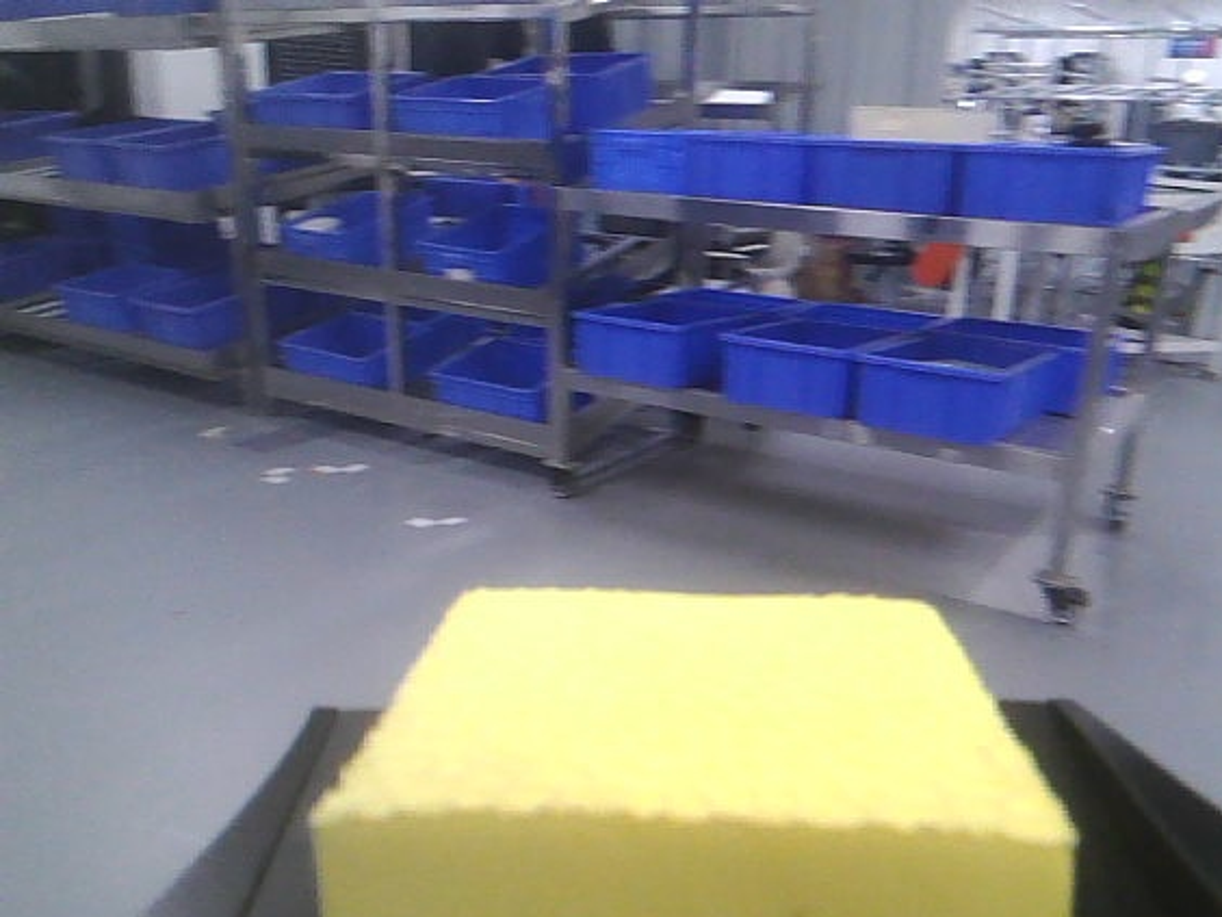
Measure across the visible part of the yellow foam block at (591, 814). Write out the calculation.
True span ≈ 5.2 cm
Opposite edges: (313, 814), (1067, 814)
Span in the image = 1067 - 313 = 754 px
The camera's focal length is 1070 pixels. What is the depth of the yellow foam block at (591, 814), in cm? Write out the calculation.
Distance = focal length * true span / span in the image = 1070 * 5.2 / 754 = 7.4 cm
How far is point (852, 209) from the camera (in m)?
2.41
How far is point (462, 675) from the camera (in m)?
0.09
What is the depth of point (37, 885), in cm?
152.8
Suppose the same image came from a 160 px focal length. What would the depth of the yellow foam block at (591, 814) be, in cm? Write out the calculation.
Distance = focal length * true span / span in the image = 160 * 5.2 / 754 = 1.1 cm
